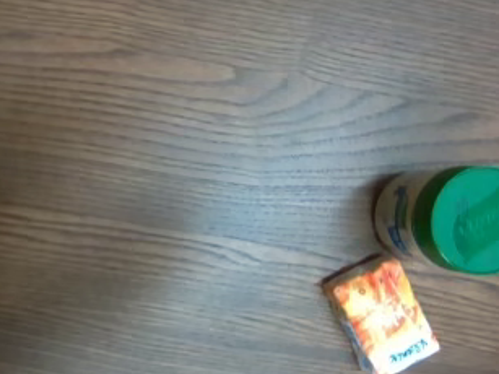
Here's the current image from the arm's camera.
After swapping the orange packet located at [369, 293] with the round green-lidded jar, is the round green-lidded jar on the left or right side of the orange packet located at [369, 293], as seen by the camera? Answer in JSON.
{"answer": "left"}
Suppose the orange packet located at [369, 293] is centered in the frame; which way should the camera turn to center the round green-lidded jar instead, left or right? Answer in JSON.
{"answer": "right"}
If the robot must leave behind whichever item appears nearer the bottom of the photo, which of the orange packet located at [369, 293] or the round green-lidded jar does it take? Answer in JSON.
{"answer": "the round green-lidded jar"}
